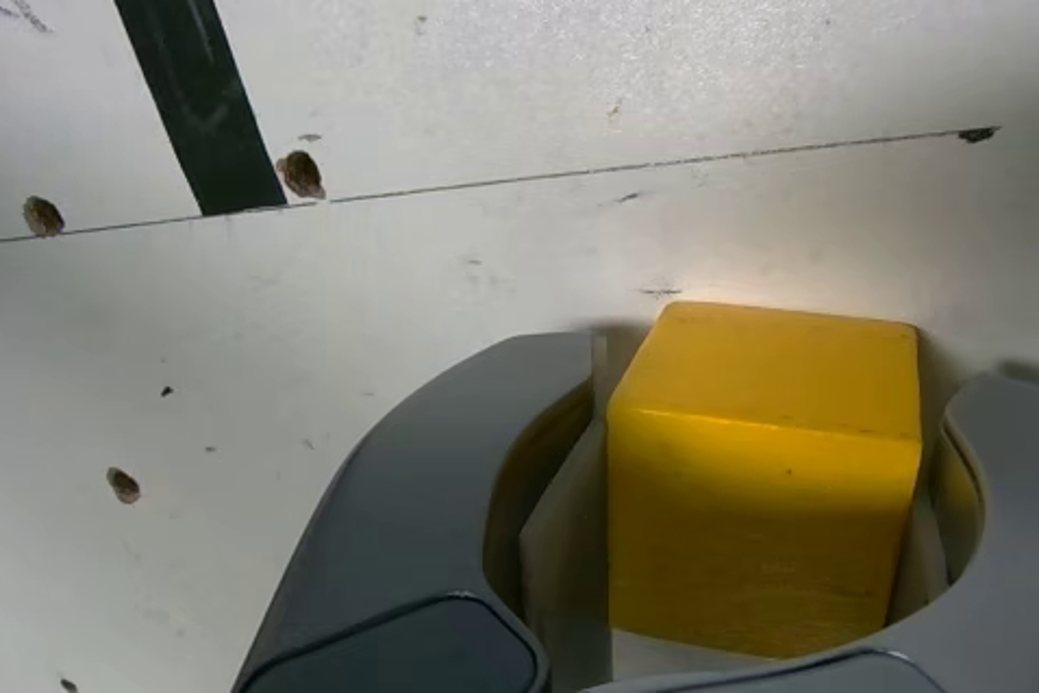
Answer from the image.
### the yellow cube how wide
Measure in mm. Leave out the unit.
38

